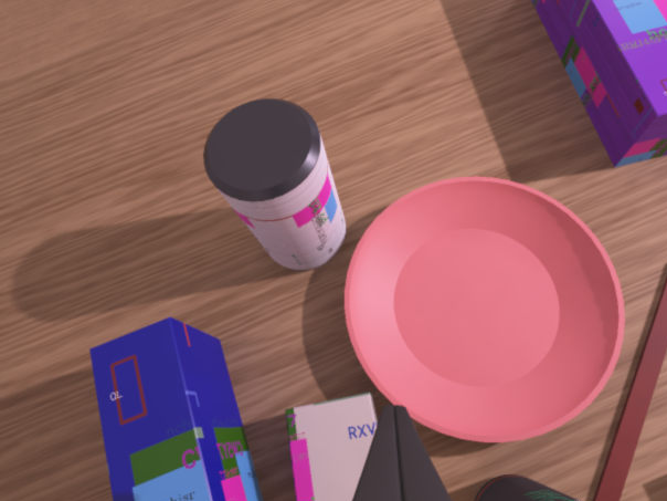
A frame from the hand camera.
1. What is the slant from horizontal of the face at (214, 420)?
90 degrees
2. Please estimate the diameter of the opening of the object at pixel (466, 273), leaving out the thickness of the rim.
0.175 metres
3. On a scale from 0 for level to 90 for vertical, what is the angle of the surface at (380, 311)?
29 degrees
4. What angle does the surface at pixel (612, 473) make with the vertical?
89 degrees
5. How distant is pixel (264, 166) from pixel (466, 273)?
0.168 metres
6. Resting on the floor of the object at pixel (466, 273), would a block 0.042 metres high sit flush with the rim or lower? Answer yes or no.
No
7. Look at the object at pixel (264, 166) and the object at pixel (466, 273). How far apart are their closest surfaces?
0.016 metres
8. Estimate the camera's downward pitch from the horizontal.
67 degrees
